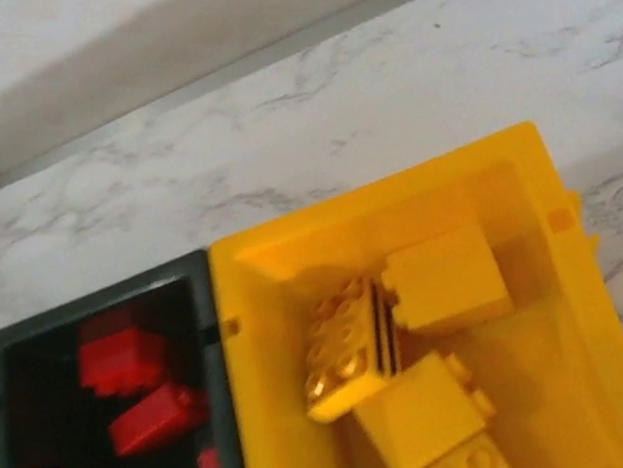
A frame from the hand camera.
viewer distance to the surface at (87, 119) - 38.4 cm
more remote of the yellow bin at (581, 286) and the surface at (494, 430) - the surface at (494, 430)
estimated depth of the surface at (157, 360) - 26.8 cm
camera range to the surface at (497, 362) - 24.6 cm
